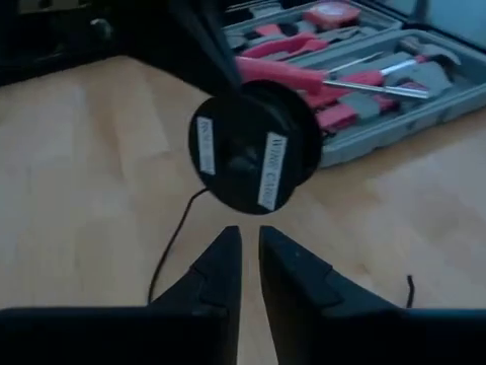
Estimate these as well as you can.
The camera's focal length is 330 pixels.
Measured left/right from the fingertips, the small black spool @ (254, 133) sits 0.3 inches right.
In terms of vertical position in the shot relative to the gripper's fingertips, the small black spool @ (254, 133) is further up.
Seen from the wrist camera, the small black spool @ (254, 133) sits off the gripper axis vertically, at 0.9 inches up.
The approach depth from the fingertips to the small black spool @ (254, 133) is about 2.3 inches.
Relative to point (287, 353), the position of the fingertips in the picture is higher.
